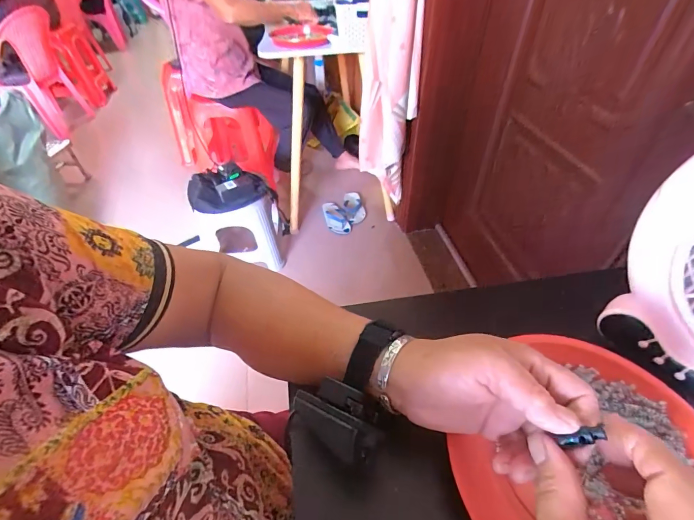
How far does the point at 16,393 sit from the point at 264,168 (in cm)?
189.4

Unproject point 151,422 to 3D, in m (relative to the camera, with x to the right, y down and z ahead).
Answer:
(-0.120, 0.100, 0.217)

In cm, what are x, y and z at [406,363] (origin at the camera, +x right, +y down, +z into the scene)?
(3.9, 6.8, 23.3)

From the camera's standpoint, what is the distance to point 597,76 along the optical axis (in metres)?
0.721

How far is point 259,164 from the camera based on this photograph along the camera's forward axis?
1947mm

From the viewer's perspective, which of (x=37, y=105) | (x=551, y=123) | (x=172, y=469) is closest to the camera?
(x=172, y=469)

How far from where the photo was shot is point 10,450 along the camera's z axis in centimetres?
16.2

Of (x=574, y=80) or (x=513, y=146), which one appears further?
(x=513, y=146)

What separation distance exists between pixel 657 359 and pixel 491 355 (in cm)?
20.9

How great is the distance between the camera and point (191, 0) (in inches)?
48.51

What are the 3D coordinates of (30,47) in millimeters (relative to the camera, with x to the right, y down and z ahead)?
(-1811, -1213, 2015)

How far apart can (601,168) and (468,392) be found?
3.034 feet

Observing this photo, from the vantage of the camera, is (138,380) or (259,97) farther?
(259,97)

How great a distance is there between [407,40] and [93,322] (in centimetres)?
113.6

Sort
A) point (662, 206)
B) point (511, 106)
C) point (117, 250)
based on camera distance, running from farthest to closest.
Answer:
point (511, 106) > point (662, 206) > point (117, 250)

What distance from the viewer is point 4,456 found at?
16.0cm

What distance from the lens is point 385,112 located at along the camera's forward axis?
1247 mm

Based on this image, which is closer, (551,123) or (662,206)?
(662,206)

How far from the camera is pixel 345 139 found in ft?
7.287

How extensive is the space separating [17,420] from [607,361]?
402 millimetres

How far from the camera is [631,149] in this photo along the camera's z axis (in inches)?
30.65

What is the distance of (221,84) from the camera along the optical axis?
1432 millimetres

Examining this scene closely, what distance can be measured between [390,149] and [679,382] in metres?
1.163
